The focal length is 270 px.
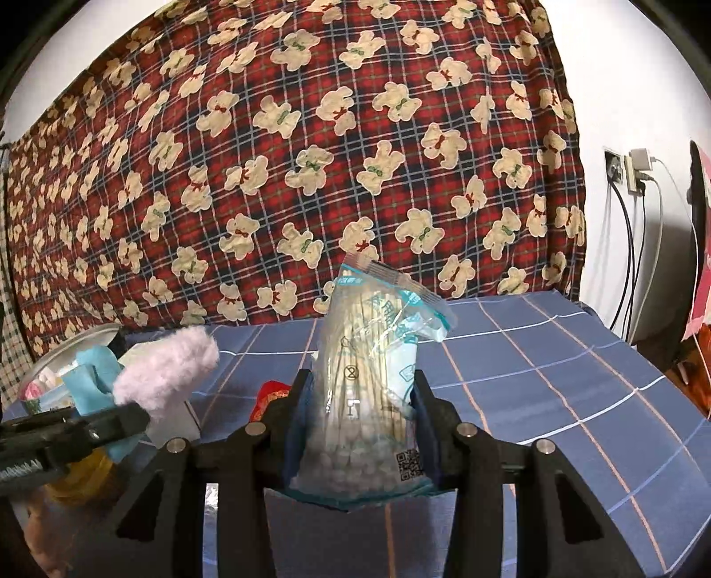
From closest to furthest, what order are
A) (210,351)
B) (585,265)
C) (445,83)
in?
(210,351) < (445,83) < (585,265)

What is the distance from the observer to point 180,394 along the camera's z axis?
0.12m

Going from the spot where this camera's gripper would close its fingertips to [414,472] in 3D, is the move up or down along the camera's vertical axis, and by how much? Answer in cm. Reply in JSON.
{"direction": "down", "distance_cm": 2.2}

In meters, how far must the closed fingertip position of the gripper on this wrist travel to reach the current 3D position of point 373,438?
0.04

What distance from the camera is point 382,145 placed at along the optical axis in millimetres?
358

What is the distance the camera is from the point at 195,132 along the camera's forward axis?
30.8 centimetres

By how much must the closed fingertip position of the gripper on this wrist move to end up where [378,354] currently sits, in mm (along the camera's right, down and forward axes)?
(7, -18, -23)

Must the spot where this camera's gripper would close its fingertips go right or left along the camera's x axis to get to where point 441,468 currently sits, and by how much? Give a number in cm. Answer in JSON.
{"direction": "right", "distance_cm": 2.2}

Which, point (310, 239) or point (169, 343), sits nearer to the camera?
point (169, 343)

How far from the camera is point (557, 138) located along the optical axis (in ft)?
1.00

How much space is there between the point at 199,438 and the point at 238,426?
0.146 ft

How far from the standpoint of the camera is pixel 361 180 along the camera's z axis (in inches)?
14.92

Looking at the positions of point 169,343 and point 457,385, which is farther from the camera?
point 457,385

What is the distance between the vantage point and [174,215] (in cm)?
36.2

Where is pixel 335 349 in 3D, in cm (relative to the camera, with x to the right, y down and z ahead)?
(-1.0, 1.8, 11.3)

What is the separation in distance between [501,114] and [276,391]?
516 mm

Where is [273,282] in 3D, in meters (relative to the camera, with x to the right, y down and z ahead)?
(-0.142, -0.041, 0.437)

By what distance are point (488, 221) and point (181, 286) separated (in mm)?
543

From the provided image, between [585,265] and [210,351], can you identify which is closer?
[210,351]

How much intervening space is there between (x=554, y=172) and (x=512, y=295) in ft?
0.79

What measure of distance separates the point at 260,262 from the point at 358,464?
391mm

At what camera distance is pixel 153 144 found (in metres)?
0.30

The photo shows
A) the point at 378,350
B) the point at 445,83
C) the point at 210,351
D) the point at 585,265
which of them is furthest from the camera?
the point at 585,265

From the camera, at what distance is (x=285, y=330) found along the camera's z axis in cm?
42.3

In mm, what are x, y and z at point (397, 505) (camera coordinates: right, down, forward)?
(26, 133, 146)

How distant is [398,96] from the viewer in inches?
12.82

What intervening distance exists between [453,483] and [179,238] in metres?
0.49
